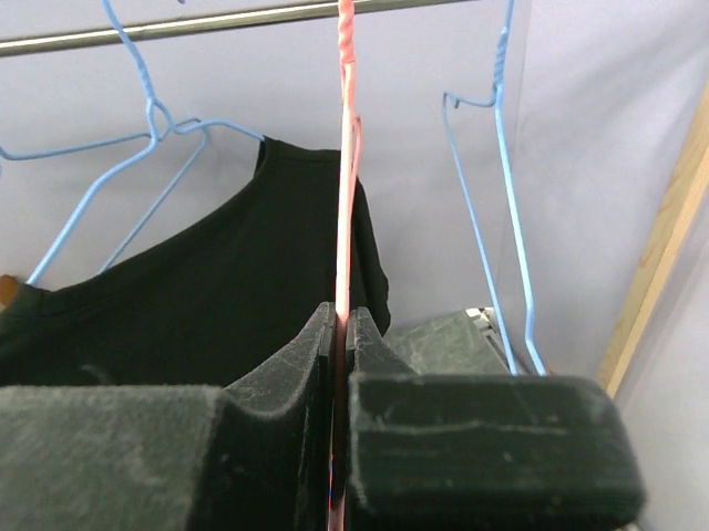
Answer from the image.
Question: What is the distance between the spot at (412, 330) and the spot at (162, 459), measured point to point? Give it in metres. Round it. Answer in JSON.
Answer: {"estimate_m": 0.77}

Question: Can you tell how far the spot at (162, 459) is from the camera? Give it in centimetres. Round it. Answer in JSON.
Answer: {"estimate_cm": 3}

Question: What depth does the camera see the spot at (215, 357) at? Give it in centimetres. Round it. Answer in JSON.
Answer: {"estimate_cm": 34}

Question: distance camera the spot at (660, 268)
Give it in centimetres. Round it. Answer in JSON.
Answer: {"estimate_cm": 36}

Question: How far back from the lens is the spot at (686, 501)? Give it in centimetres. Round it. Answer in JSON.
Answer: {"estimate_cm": 45}

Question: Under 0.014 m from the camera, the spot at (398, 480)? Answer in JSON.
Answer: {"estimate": false}

